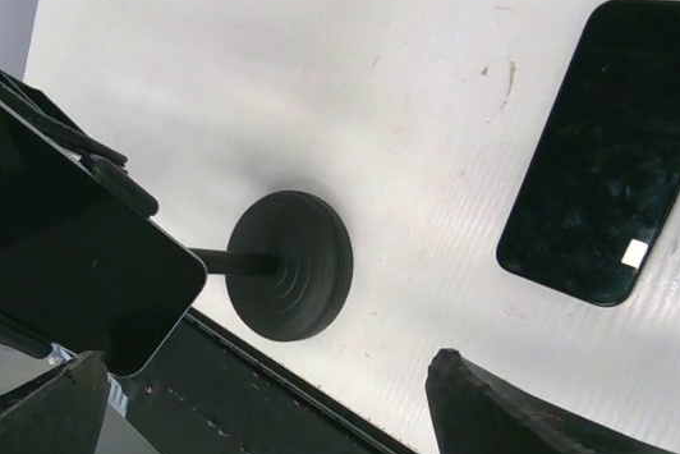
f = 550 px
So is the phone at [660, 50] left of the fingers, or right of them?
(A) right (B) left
A
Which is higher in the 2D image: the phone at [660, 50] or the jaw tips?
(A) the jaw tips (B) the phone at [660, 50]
B
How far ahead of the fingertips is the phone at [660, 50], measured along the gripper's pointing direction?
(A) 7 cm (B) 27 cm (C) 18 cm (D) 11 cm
C
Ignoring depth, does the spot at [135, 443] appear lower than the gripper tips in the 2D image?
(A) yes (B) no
A
